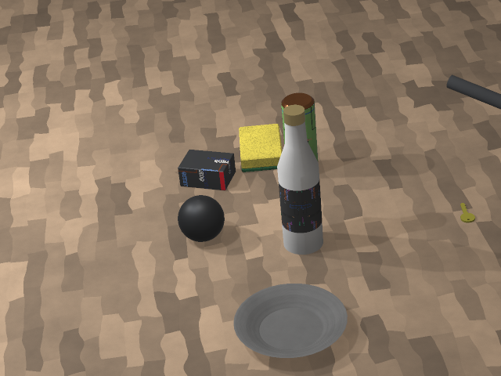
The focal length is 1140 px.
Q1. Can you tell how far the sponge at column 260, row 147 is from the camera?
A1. ~1.91m.

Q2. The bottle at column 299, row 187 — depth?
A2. ~1.64m.

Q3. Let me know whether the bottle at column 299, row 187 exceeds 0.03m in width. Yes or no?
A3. Yes.

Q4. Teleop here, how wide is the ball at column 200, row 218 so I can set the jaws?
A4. ~0.07m.

